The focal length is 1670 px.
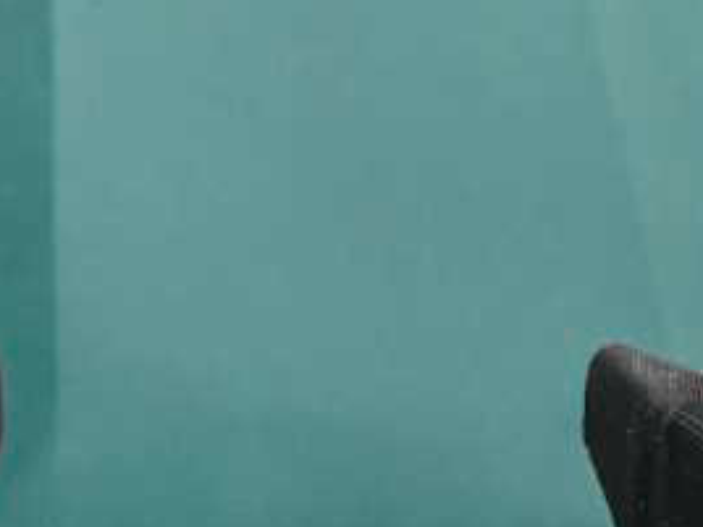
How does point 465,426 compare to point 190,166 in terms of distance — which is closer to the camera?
point 465,426

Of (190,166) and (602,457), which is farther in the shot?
(190,166)

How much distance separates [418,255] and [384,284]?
1.1 centimetres

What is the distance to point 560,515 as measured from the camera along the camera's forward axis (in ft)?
1.020

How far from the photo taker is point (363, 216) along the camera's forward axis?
1.171ft

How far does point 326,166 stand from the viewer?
0.366m

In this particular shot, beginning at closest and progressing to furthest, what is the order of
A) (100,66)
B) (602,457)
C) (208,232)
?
1. (602,457)
2. (208,232)
3. (100,66)

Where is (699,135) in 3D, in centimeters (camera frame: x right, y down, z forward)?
(7.6, -2.8, 37.2)

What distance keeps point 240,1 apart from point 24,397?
12.1 centimetres

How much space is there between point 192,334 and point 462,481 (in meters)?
0.063

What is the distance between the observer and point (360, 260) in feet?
1.146

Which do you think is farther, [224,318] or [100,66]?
[100,66]

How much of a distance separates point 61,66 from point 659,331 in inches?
5.88

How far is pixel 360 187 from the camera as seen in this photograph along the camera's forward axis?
36.3 cm

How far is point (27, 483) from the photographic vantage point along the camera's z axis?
12.35 inches

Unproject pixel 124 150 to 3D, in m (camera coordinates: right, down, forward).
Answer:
(-0.050, -0.025, 0.369)

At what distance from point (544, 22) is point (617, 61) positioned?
21 millimetres

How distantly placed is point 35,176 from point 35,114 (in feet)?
0.063

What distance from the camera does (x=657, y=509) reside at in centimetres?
14.4

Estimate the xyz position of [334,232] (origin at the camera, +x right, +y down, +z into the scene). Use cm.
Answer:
(-0.4, -0.7, 35.4)

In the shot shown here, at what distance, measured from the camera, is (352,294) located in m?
0.344

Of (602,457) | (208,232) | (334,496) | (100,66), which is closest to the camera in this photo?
(602,457)

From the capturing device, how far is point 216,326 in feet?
1.109
